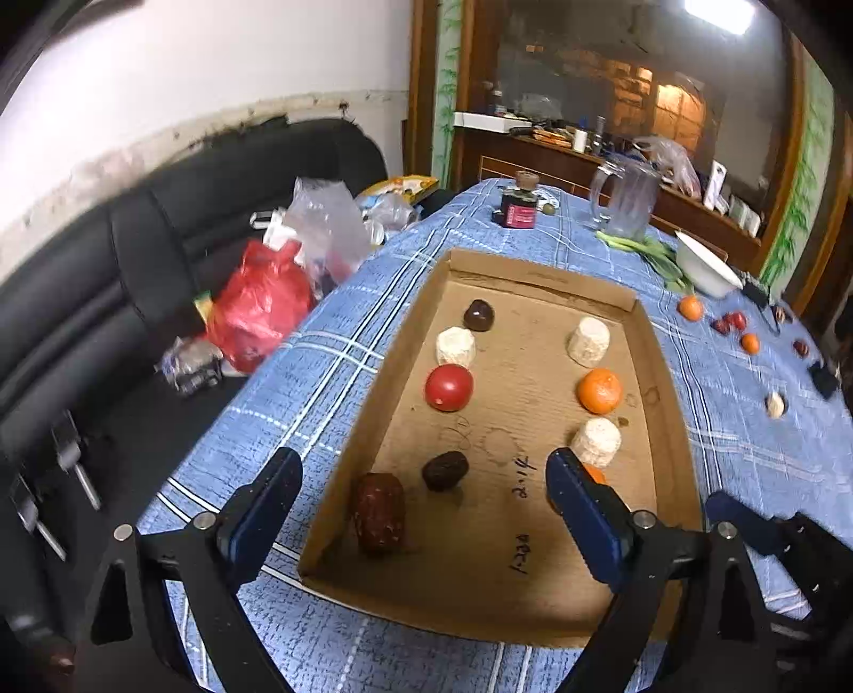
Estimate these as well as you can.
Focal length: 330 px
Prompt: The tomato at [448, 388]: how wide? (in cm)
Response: 3.0cm

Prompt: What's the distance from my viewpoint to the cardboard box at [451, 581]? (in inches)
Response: 5.5in

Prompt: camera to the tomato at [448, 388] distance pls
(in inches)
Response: 7.9in

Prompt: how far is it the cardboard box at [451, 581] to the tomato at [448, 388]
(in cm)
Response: 11.3cm

